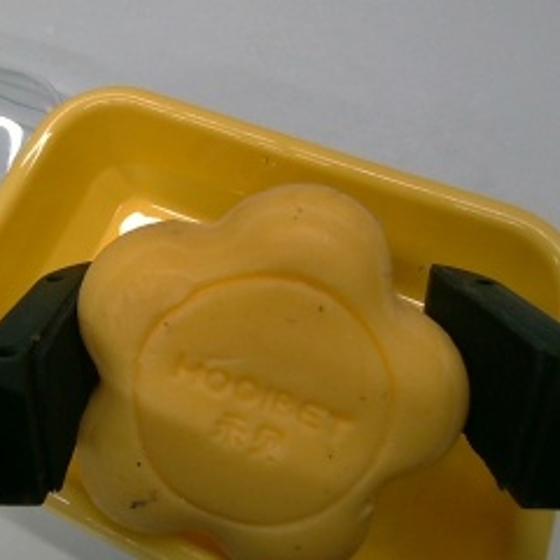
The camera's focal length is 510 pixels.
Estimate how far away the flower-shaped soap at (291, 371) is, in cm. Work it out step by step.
Physical span ≈ 5.4 cm
Edge pixels: (98, 368), (464, 374)
Span in pixels = sqrt((464 - 98)^2 + (374 - 368)^2) = 366 px
Distance = focal length * physical span / span in pixels = 510 * 5.4 / 366 = 7.5 cm
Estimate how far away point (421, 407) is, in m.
0.071
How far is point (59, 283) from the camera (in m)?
0.085
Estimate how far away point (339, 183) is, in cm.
11.4
